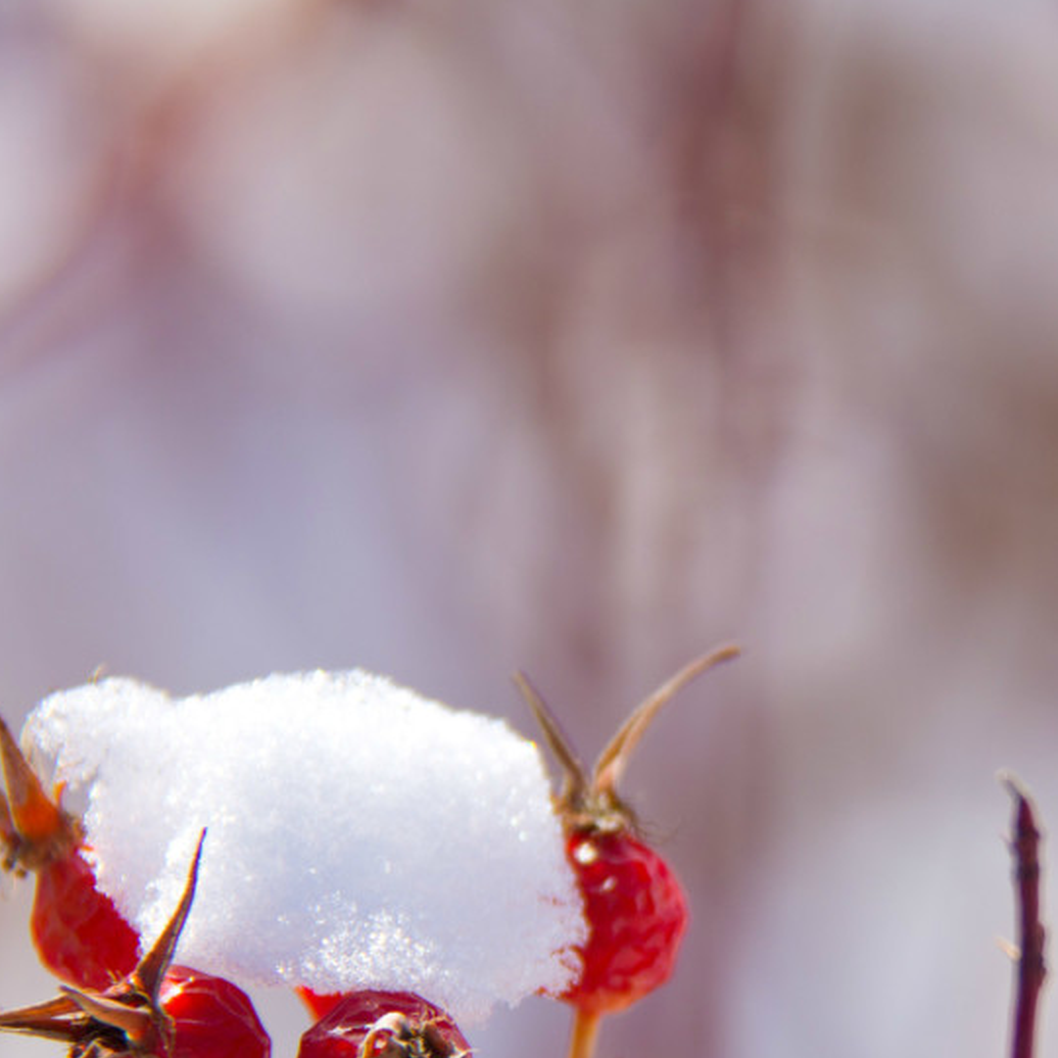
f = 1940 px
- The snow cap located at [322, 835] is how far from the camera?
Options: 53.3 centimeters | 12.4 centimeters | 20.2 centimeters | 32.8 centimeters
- 12.4 centimeters
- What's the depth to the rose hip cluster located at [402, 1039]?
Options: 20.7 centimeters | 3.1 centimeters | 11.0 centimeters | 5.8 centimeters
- 11.0 centimeters
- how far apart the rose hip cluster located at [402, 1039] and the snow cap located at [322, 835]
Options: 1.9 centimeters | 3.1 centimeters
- 1.9 centimeters
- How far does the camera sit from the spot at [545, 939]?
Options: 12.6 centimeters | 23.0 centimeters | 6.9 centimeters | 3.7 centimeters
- 12.6 centimeters
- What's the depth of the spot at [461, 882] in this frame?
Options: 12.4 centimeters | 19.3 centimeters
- 12.4 centimeters
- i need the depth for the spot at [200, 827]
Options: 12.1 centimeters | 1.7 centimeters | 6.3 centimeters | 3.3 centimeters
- 12.1 centimeters
